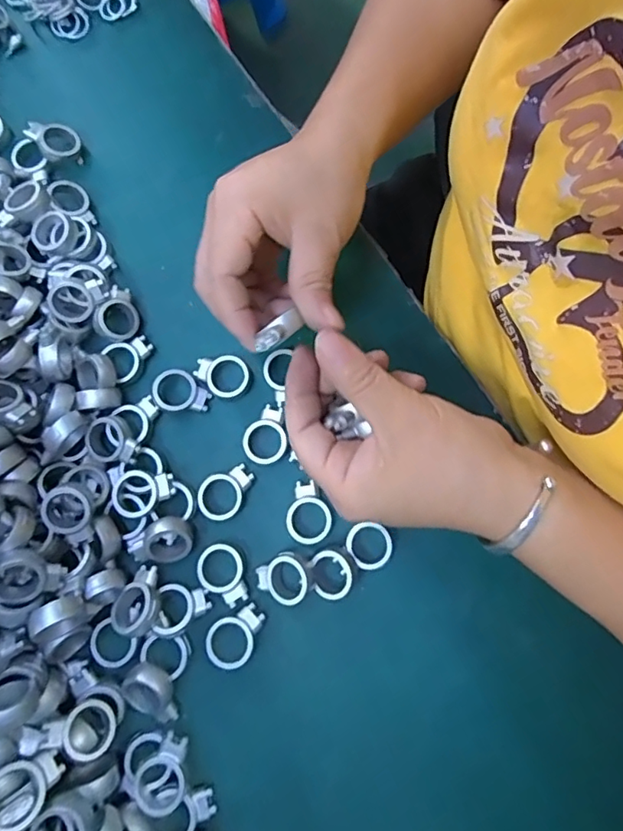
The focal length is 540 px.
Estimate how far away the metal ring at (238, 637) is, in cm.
29.3
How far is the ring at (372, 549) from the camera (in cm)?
30.0
